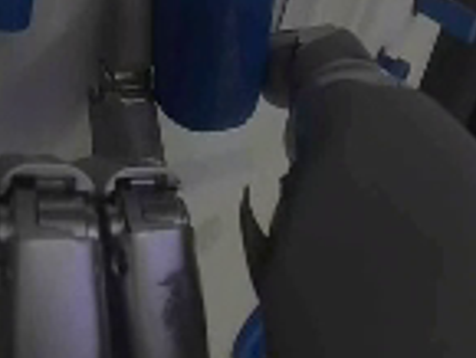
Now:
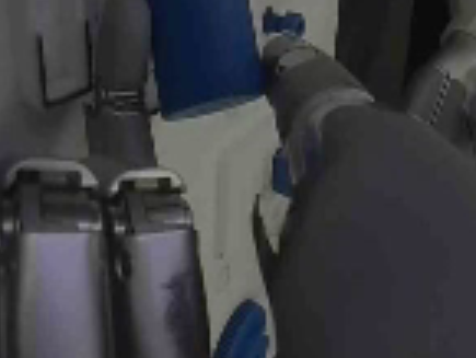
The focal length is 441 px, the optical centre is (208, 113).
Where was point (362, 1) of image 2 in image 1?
[440, 81]
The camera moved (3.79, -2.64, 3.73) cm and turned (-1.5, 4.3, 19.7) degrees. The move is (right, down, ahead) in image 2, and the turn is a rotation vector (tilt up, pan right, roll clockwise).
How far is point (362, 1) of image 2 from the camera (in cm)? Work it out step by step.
In image 1: (440, 81)
Lens distortion: too large to triangulate
Depth by eye ≈ 39.0 cm
